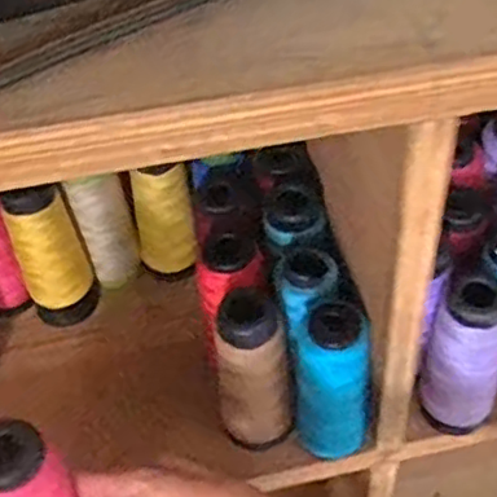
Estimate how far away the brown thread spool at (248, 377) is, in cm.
43.8
